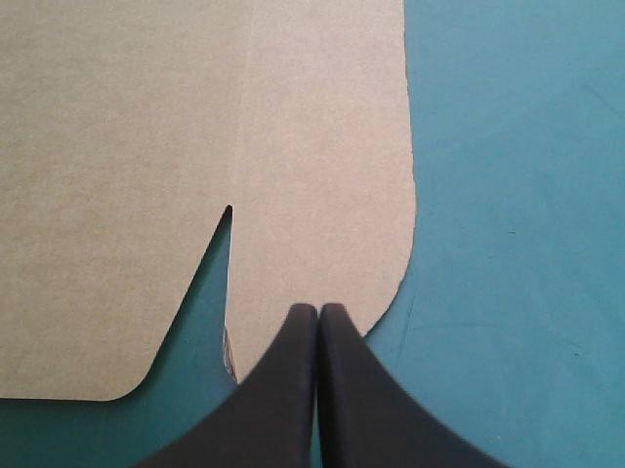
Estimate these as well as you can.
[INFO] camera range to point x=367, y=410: 7.4 centimeters
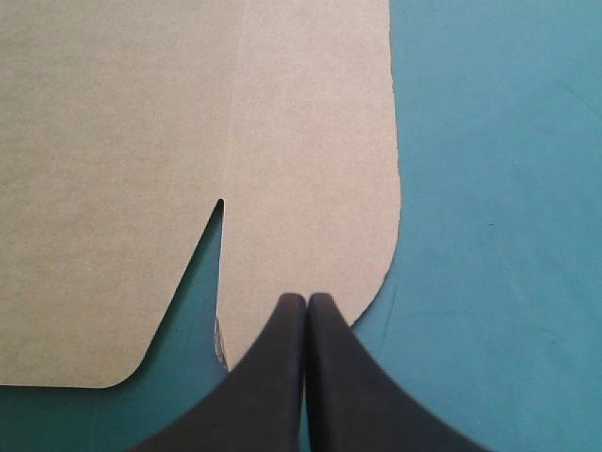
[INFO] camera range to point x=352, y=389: 7.6 centimeters
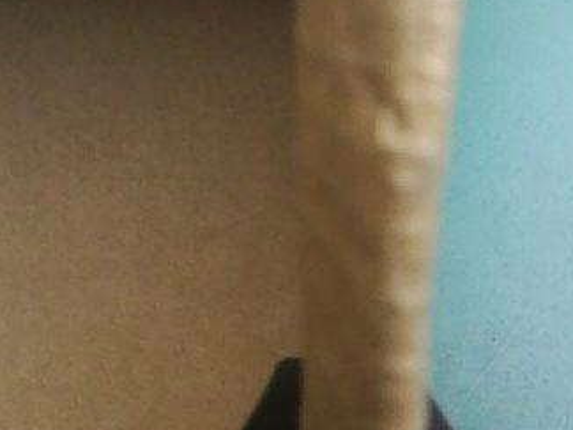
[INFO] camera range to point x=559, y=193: 45.0 centimeters
